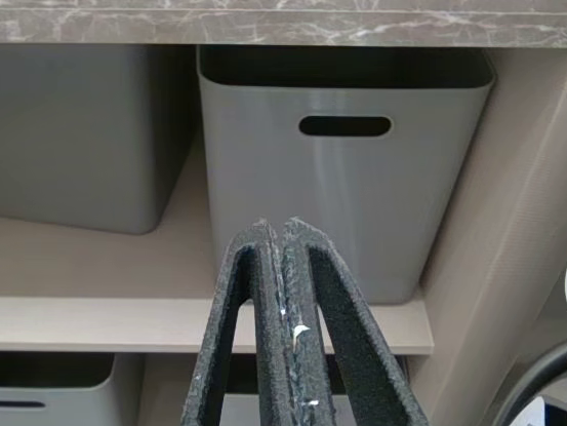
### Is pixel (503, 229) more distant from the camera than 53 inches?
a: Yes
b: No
b

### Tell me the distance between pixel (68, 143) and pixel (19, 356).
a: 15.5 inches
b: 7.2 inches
a

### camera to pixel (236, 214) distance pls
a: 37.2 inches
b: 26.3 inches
b

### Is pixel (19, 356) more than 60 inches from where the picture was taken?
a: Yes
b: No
b

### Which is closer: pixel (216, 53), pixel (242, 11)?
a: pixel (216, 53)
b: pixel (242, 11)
b

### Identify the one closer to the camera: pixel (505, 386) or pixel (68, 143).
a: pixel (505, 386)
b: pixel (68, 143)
a

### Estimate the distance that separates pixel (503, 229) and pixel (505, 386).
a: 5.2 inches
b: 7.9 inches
a

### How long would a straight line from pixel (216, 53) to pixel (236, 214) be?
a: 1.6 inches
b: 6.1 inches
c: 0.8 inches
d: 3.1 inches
b

